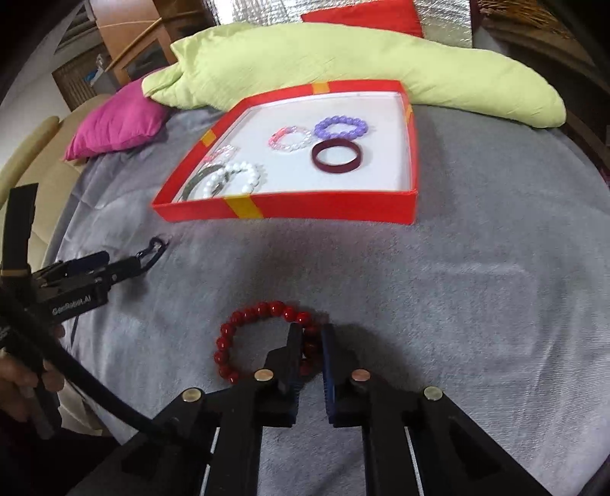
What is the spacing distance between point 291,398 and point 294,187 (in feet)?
0.542

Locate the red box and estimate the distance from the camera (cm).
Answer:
[320, 212], 16.3 cm

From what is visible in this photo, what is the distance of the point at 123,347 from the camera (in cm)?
15.7

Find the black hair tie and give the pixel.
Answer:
(156, 248)

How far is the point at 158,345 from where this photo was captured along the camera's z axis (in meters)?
0.149

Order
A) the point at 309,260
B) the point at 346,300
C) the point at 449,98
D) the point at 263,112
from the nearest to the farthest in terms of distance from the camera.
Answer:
1. the point at 346,300
2. the point at 309,260
3. the point at 449,98
4. the point at 263,112

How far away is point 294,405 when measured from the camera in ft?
0.231

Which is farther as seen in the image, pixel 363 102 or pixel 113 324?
pixel 363 102

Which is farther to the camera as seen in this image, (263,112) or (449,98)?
(263,112)

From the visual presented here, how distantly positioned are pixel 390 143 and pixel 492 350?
0.649 ft

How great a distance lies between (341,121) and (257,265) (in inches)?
7.61

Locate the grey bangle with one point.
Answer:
(198,179)

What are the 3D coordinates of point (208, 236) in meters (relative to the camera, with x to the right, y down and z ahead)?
(-0.089, -0.029, 0.194)

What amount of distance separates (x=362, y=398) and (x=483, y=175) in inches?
8.53

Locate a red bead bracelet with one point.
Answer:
(244, 324)

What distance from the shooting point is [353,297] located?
135mm

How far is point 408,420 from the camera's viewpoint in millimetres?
63

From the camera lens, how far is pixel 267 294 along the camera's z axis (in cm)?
15.0

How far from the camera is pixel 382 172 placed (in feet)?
0.582

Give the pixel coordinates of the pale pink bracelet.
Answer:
(221,153)

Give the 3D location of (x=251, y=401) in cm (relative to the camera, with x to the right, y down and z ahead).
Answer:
(-1.9, 4.3, 6.6)

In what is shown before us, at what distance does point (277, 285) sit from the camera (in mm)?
151
